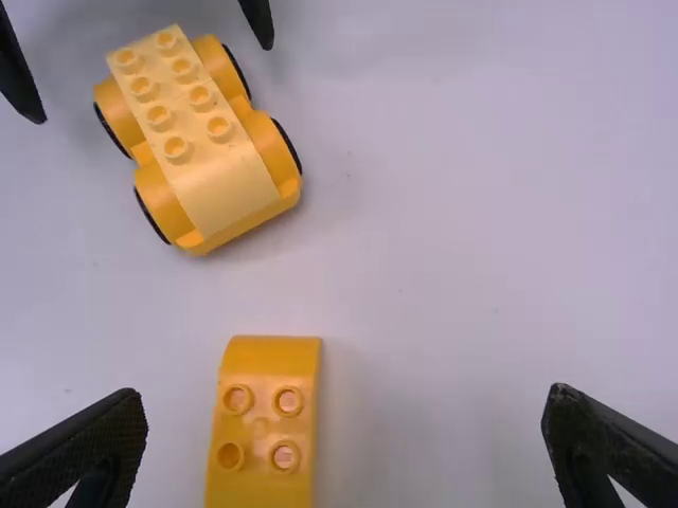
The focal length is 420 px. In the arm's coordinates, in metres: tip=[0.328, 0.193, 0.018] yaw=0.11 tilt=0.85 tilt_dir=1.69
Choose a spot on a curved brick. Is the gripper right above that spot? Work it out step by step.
Curved brick: at (266, 424)
Spot straight below the gripper: (347, 418)
Gap right in the image ≈ -0.024 m
Gap up in the image ≈ -0.002 m
Image right, in the arm's axes = (cos(yaw), sin(yaw)) = (cos(0.11), sin(0.11)) = (0.994, 0.110)
Image up, in the arm's axes = (-sin(yaw), cos(yaw)) = (-0.110, 0.994)
Move = gap right · image right + gap up · image up = -0.024 · (0.994, 0.110) + (-0.002) · (-0.110, 0.994) = (-0.024, -0.005) m
Goal = tip + move = (0.328, 0.193) + (-0.024, -0.005) = (0.304, 0.188) m
Distance to move = √((-0.024)² + (-0.005)²) = 0.025 m
Lined up (within 0.02 m)? 0.025 ≥ 0.02, so no
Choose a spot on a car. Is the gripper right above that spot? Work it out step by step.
Car: at (196, 143)
Spot straight below the gripper: (347, 418)
Gap right in the image ≈ -0.051 m
Gap up in the image ≈ 0.089 m
Image right, in the arm's axes = (cos(yaw), sin(yaw)) = (cos(0.11), sin(0.11)) = (0.994, 0.110)
Image up, in the arm's axes = (-sin(yaw), cos(yaw)) = (-0.110, 0.994)
Move = gap right · image right + gap up · image up = -0.051 · (0.994, 0.110) + 0.089 · (-0.110, 0.994) = (-0.060, 0.083) m
Goal = tip + move = (0.328, 0.193) + (-0.060, 0.083) = (0.268, 0.276) m
Distance to move = √((-0.060)² + 0.083²) = 0.102 m
Lined up (within 0.02 m)? 0.102 ≥ 0.02, so no
